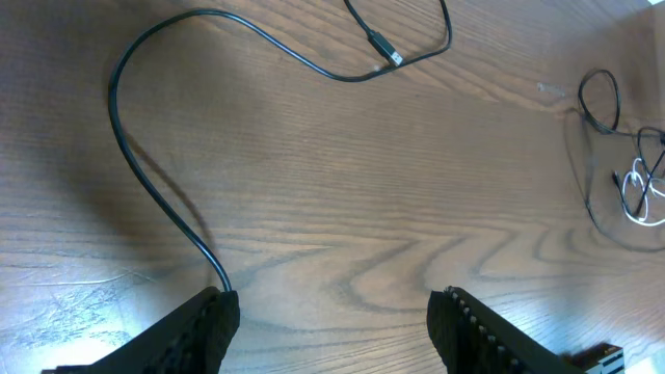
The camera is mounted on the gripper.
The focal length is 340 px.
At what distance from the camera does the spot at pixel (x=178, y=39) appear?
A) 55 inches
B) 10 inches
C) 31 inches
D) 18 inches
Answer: B
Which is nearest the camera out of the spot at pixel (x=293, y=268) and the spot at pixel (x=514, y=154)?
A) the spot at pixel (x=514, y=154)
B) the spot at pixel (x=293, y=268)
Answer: B
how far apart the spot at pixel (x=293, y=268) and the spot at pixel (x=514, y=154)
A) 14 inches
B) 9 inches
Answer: A
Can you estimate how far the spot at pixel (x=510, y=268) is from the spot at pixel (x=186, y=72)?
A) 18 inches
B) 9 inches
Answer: A
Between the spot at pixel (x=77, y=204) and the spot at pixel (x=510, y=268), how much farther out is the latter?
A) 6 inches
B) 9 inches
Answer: B
